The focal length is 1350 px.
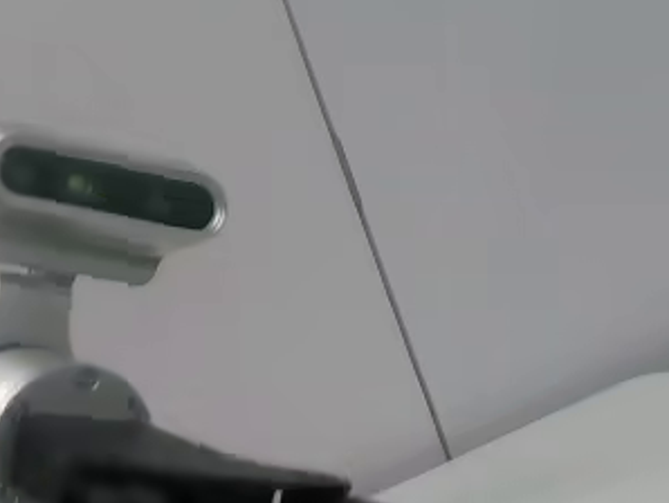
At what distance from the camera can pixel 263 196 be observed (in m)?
0.882

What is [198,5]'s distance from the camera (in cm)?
85.5

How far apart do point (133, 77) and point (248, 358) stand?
0.195m

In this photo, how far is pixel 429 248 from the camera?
3.013ft

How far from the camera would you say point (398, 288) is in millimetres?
916

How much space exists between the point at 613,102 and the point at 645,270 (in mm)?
120

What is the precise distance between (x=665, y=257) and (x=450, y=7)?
23.5 centimetres

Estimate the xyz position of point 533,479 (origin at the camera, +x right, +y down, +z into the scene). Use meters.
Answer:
(0.121, 0.139, 0.825)

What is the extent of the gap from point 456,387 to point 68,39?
1.137ft

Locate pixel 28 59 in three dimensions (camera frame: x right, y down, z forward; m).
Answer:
(-0.185, -0.116, 0.829)

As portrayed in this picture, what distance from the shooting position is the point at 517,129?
92.6 centimetres

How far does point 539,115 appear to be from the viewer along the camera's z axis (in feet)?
3.048

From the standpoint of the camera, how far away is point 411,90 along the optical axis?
0.902m

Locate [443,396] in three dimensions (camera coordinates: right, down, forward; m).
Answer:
(0.075, 0.100, 0.934)

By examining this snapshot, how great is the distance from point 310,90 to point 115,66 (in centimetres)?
12.6

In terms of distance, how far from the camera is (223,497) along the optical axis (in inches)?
16.64

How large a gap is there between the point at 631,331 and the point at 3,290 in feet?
1.868

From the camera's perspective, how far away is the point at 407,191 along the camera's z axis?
0.910 m
